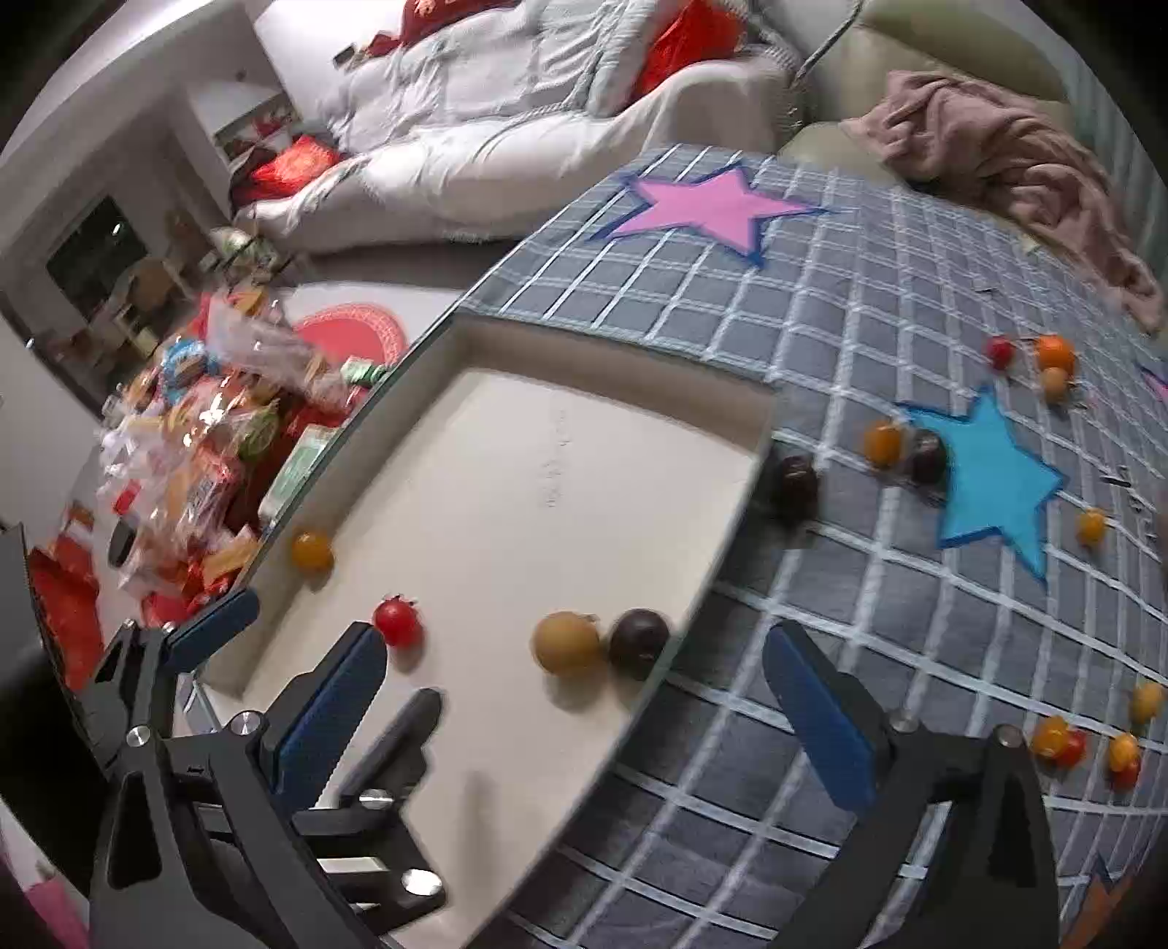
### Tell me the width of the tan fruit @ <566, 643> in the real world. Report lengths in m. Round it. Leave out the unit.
0.03

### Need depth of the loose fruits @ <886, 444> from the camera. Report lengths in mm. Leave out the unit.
174

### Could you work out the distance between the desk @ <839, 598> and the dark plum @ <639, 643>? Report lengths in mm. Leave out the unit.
89

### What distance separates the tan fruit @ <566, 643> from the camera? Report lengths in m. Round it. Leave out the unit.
0.16

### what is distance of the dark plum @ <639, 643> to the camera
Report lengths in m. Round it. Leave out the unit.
0.15

